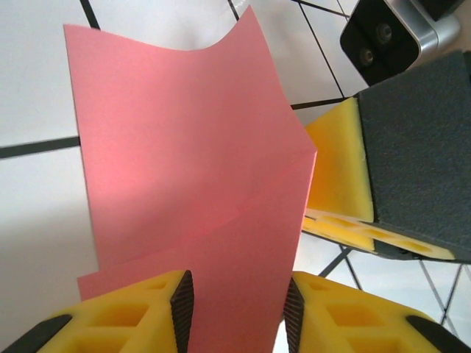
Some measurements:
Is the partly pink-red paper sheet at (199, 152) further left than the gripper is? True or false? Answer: True
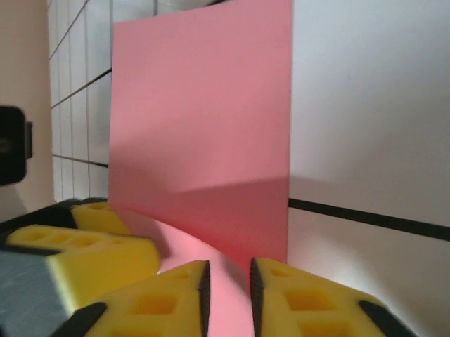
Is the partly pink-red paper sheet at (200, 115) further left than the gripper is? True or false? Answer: True
